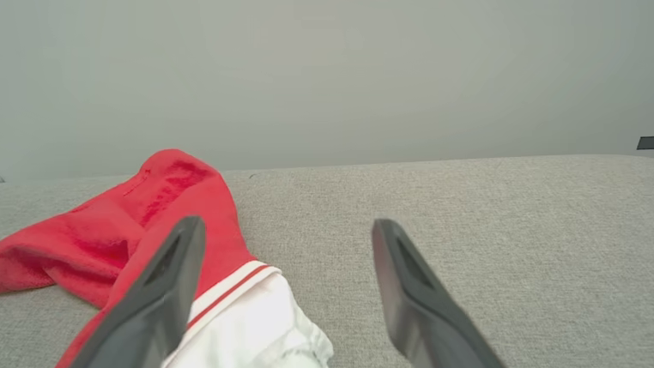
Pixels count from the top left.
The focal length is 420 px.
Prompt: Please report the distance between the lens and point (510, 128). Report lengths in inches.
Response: Maybe 25.4 in.

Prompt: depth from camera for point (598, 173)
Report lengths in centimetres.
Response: Estimated at 42.9 cm.

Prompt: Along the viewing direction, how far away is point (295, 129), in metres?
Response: Depth: 0.671 m.

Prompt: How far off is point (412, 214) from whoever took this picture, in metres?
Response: Approximately 0.365 m.

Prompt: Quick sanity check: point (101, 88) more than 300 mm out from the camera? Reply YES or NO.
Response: YES

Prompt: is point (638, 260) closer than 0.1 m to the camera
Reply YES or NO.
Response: NO

